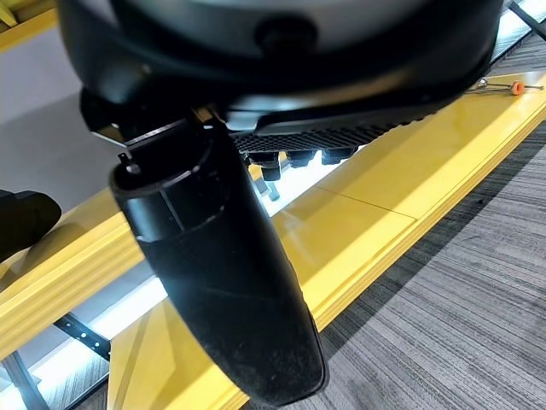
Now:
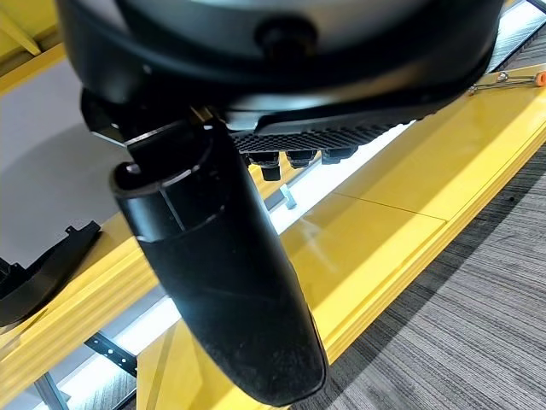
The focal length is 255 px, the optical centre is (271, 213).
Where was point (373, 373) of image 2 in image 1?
[340, 360]
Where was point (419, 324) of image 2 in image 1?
[386, 315]
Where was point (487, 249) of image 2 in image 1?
[453, 248]
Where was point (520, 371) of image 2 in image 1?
[474, 362]
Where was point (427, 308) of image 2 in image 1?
[395, 301]
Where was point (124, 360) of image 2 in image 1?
[97, 344]
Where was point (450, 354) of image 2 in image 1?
[412, 343]
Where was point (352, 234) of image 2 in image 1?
[330, 228]
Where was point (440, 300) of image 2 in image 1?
[407, 293]
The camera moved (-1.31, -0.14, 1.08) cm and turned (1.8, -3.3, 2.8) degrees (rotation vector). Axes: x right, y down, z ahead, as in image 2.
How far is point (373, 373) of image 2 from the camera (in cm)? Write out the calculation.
Match in image 1: (340, 360)
Lens distortion: small
With the camera's turn undone = (340, 360) rotated by (-1.8, 3.3, -2.8) degrees = (365, 370)
Shift in x = 365 - 373 = -8 px, too small to triangulate
Depth: about 56.7 cm
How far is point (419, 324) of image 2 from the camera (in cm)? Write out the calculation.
Match in image 1: (386, 315)
Lens distortion: small
With the camera's turn undone = (386, 315) rotated by (-1.8, 3.3, -2.8) degrees = (411, 321)
Shift in x = 411 - 419 = -8 px, too small to triangulate
Depth: about 58.9 cm
